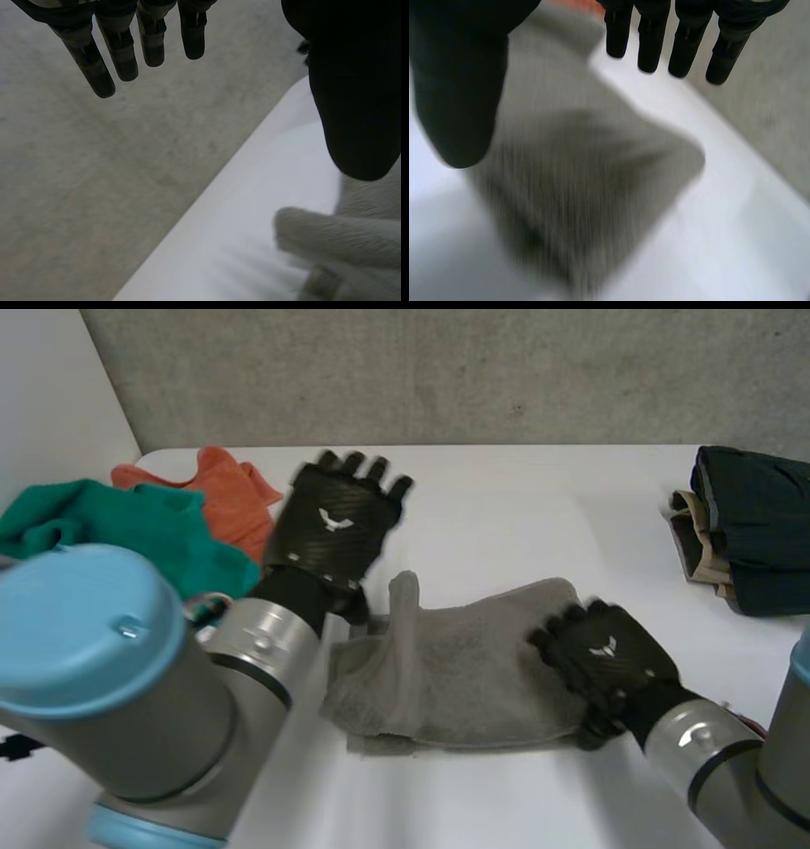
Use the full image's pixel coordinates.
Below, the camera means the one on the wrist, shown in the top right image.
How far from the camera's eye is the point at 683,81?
2.270ft

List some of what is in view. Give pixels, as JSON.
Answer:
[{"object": "towel", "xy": [591, 188]}]

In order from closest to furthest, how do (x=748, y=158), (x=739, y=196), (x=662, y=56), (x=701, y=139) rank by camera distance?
(x=739, y=196), (x=701, y=139), (x=748, y=158), (x=662, y=56)

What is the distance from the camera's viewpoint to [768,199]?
43.1 centimetres

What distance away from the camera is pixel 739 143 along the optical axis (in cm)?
59.1

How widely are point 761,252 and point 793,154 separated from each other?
414 millimetres

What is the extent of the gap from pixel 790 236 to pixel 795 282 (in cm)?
10.2

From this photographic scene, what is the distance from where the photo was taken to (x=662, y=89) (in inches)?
19.94

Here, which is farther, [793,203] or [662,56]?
[662,56]

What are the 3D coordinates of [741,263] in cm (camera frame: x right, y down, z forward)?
(14.1, 12.0, 25.6)

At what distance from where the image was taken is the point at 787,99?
585 mm

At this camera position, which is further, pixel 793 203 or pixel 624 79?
pixel 793 203

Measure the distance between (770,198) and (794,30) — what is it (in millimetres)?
401

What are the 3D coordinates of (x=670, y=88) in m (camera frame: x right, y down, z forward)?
(0.138, -0.132, 0.544)

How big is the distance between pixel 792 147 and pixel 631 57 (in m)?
0.445

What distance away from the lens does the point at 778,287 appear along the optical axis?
0.263 m

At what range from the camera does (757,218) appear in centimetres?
35.2

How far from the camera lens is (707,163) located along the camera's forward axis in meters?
0.381
